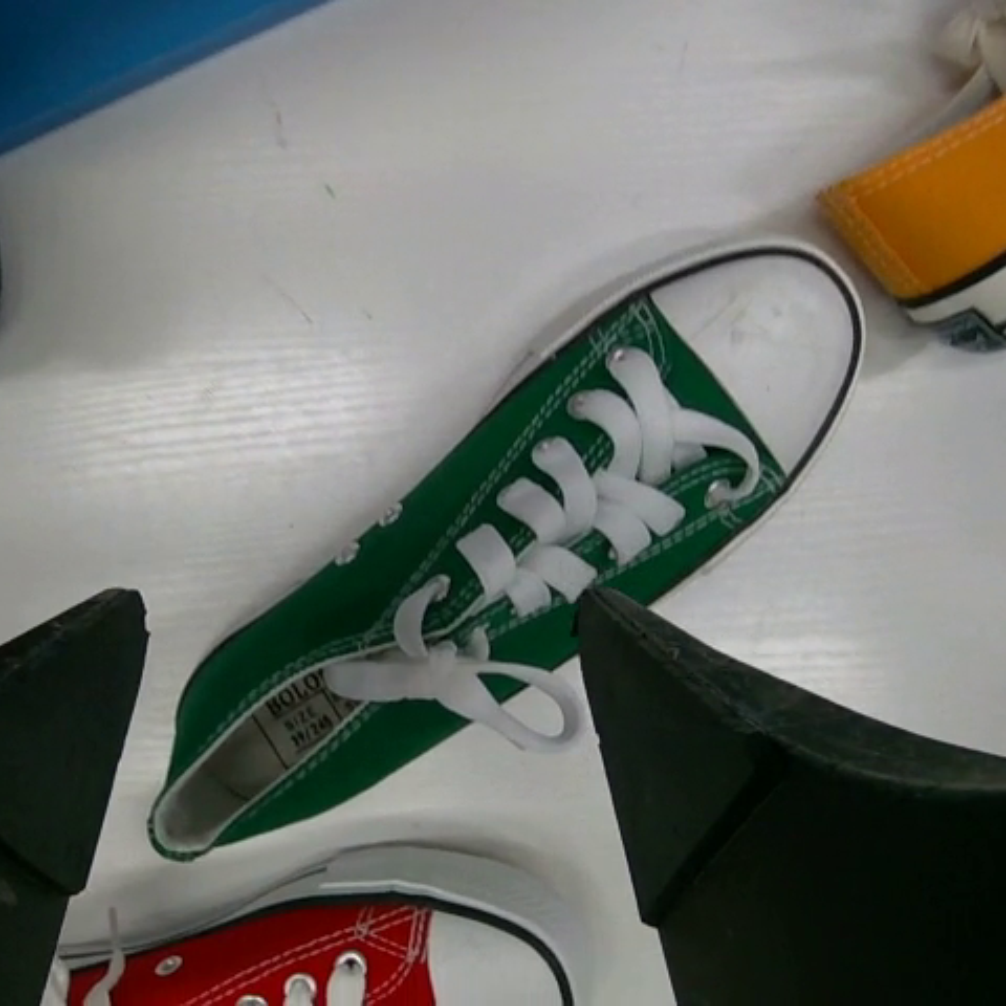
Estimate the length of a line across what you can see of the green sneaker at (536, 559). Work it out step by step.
Actual size ≈ 24.2 cm
Endpoints: (240, 839), (842, 273)
Size in pixels = √((842 - 240)² + (839 - 273)²) = 826 px
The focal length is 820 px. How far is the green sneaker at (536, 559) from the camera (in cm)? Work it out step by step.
Depth = focal length × actual size / size in pixels = 820 × 24.2 / 826 = 24.0 cm
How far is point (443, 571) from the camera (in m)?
0.220
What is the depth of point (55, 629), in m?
0.119
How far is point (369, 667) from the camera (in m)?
0.217
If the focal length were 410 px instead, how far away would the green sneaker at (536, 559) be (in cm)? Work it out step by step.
Depth = focal length × actual size / size in pixels = 410 × 24.2 / 826 = 12.0 cm
